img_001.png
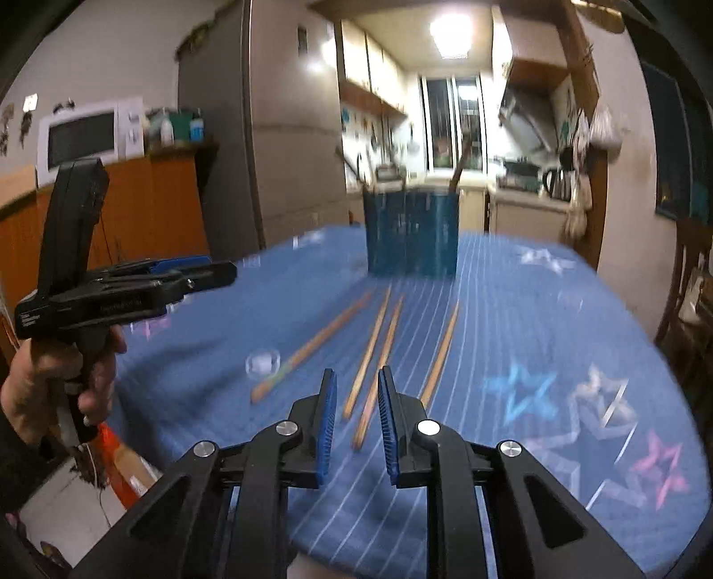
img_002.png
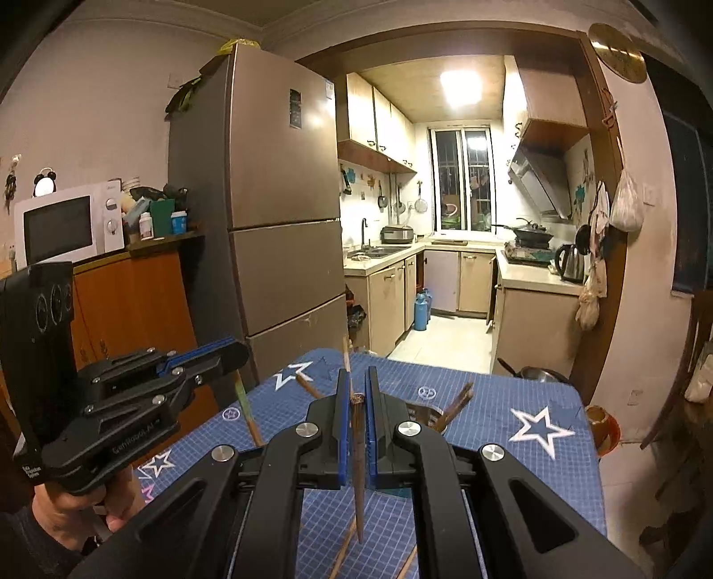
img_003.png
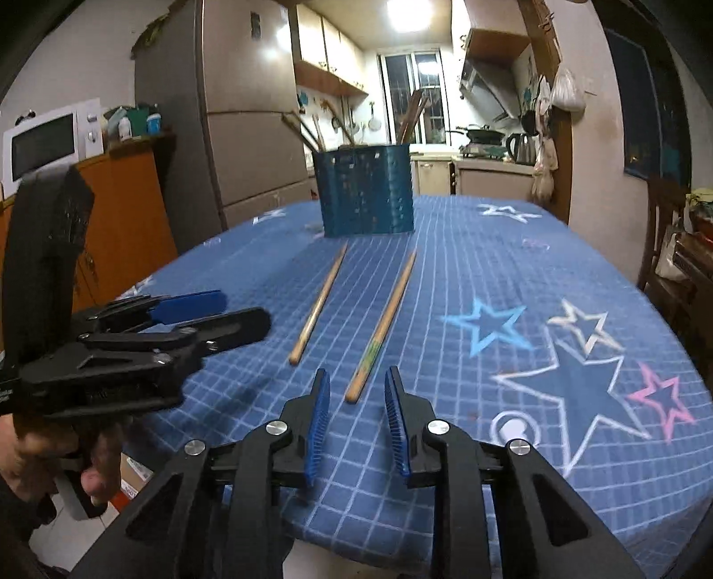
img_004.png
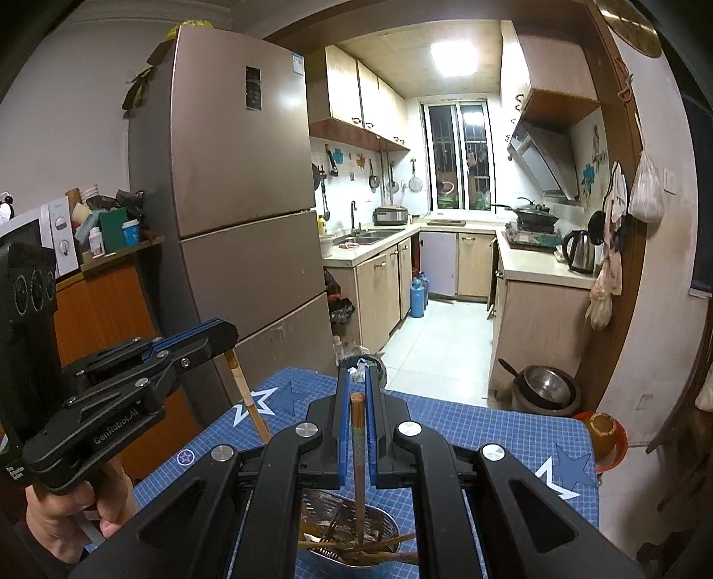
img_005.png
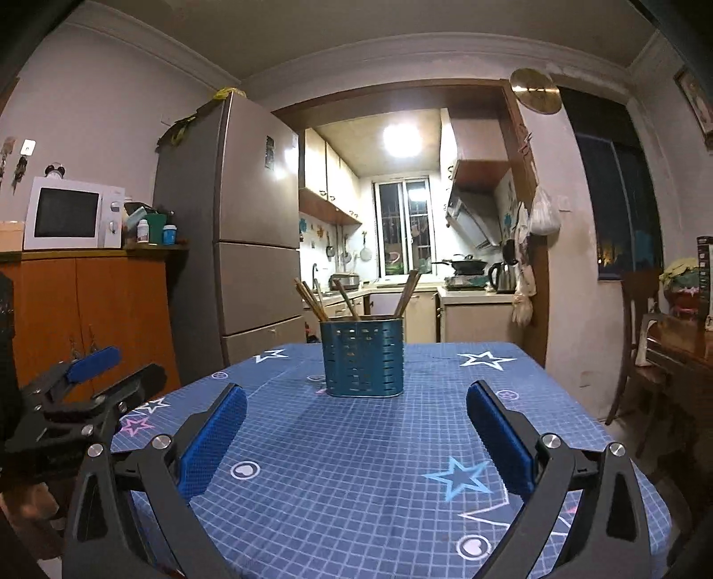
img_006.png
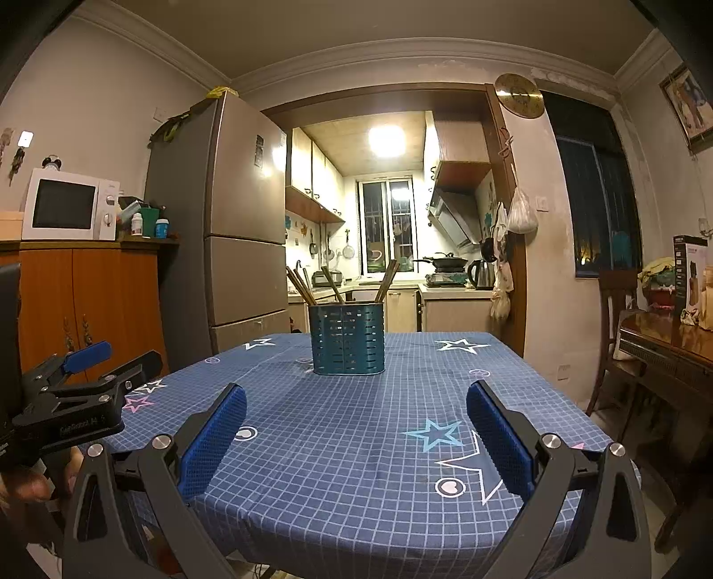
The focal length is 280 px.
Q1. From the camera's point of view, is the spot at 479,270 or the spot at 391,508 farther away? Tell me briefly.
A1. I'd go with the spot at 479,270.

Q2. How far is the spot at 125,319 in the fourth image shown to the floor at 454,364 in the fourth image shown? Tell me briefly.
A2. I'd say 74.2 inches.

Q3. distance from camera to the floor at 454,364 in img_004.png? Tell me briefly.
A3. Estimated at 71.5 inches.

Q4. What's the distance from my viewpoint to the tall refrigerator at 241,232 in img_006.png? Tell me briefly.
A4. It's about 42.4 inches away.

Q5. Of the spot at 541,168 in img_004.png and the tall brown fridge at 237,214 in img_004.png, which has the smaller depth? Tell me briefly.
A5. It looks like the tall brown fridge at 237,214 in img_004.png is nearer.

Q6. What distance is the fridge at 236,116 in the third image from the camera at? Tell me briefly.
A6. Estimated at 29.8 inches.

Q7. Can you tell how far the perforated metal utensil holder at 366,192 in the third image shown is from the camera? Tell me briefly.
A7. I'd say 14.8 inches.

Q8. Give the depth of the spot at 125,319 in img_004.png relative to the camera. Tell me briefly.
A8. Roughly 25.7 inches.

